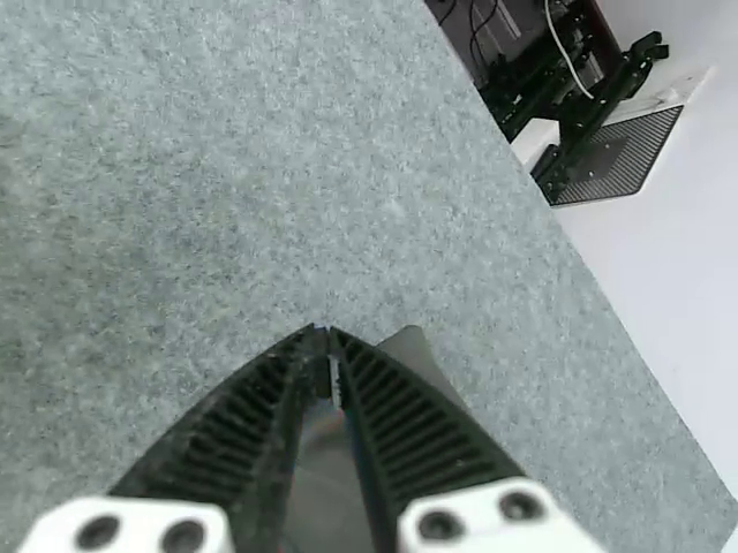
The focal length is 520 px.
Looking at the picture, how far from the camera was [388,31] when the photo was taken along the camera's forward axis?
32.6 cm

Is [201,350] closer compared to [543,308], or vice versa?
[201,350]

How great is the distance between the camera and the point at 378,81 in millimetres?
322

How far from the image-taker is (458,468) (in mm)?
88

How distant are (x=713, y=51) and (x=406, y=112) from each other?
113.1 cm

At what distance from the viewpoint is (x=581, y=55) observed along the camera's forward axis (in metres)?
1.276

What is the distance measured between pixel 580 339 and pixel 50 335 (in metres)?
0.354

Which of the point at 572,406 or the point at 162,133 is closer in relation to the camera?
the point at 162,133

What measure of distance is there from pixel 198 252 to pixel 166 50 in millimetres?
102

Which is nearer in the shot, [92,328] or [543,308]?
[92,328]

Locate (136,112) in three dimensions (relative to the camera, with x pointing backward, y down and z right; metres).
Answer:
(-0.254, -0.076, -0.109)

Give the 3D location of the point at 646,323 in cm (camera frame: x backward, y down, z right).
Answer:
(-74.6, 7.5, 40.2)

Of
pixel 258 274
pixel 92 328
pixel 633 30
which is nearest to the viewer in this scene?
pixel 92 328

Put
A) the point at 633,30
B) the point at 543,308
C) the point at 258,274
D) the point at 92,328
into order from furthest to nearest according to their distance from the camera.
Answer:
1. the point at 633,30
2. the point at 543,308
3. the point at 258,274
4. the point at 92,328

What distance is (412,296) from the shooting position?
331mm

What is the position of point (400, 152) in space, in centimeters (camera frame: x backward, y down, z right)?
(-32.9, -7.4, 2.4)

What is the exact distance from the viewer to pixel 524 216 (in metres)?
0.379

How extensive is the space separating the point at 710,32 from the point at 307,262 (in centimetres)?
130.3

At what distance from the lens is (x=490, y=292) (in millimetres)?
362

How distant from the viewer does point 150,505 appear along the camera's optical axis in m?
0.075

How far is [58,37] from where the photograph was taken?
9.37 inches

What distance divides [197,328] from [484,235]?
20.0cm

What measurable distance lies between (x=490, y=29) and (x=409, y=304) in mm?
1169
